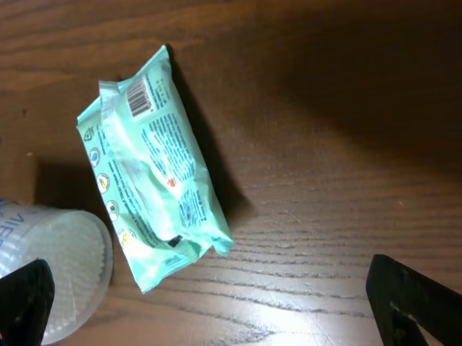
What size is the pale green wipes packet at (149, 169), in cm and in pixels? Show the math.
Actual span ≈ 12.7 cm
Endpoints: (119, 82), (183, 266)
Apparent span = √((183 - 119)² + (266 - 82)²) = 195 px
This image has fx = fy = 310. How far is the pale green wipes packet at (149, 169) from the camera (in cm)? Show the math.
Distance = focal length × actual span / apparent span = 310 × 12.7 / 195 = 20.2 cm
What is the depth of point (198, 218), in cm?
16.8
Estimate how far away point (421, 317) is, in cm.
7.2
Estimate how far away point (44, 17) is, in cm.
24.1
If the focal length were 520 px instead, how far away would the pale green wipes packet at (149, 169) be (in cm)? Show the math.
Distance = focal length × actual span / apparent span = 520 × 12.7 / 195 = 33.9 cm
